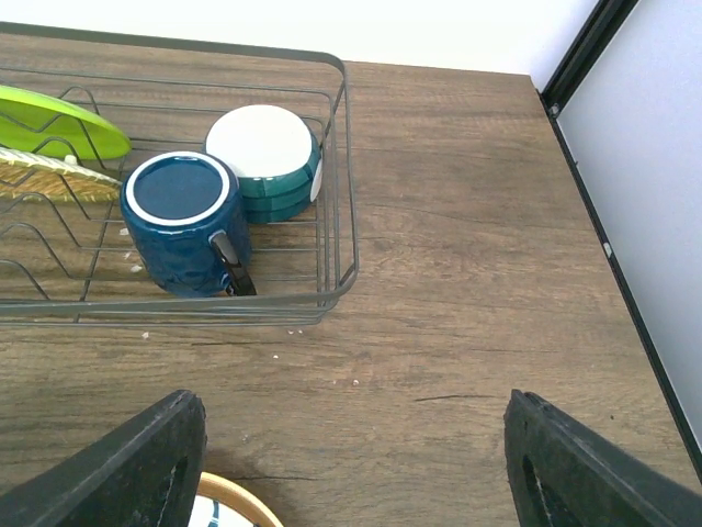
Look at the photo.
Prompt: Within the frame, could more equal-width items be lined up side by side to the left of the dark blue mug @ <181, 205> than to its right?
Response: no

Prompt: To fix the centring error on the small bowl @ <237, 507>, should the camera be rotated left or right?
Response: left

